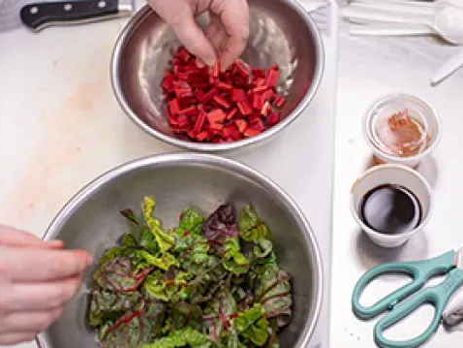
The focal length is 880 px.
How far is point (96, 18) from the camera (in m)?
0.851
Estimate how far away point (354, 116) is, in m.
0.822
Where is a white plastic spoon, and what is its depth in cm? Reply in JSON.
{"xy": [438, 22], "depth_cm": 84.1}
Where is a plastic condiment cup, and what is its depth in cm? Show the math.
Location: (391, 179)
Opposite edges: (378, 244), (401, 165)
Apparent size = √((401 - 378)² + (244 - 165)²) = 82 px
Physical size ≈ 7.0 cm
Distance from the camera = focal length × physical size / apparent size = 880 × 7.0 / 82 = 75.1 cm
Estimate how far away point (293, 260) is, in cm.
70.9
